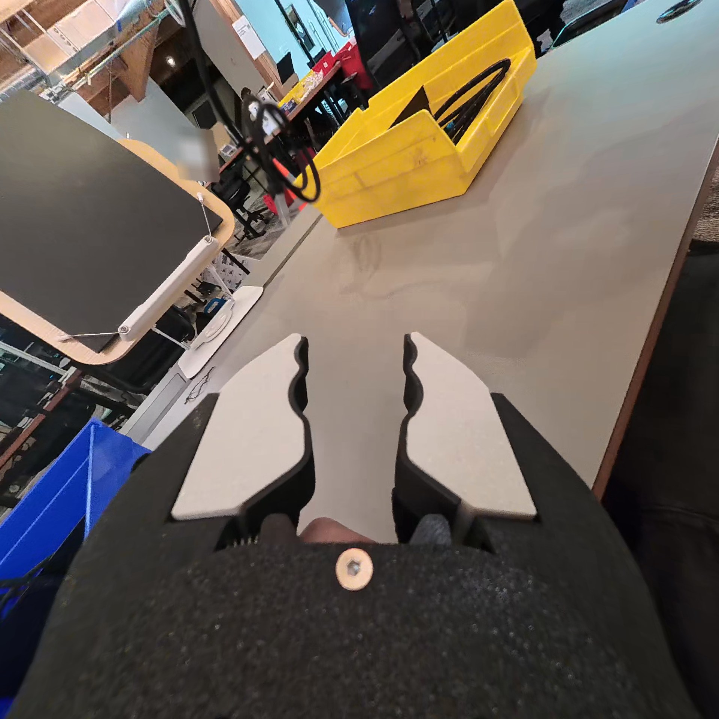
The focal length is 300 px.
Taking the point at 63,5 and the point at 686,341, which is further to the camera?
the point at 63,5

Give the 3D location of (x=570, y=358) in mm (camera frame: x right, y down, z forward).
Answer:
(126, -1, 181)

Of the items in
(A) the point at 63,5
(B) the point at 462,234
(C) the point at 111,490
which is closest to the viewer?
(C) the point at 111,490

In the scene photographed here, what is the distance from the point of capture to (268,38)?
4681 millimetres

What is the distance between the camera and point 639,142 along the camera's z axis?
24.5cm

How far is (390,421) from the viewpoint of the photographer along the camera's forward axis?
23.3cm

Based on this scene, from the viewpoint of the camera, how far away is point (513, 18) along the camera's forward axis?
1.147 ft

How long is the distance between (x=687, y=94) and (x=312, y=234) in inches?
20.90

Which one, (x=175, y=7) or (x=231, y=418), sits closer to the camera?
(x=231, y=418)

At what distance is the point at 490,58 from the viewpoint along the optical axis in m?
0.387

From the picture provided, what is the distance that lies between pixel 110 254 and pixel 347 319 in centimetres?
40.6

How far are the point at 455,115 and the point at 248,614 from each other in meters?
0.536

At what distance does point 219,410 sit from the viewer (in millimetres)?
86

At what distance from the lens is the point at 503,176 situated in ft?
1.093

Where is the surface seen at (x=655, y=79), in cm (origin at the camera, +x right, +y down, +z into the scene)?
(27.1, -25.6, 27.6)

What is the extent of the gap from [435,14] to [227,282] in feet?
9.285

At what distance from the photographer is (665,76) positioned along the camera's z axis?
27.0 cm
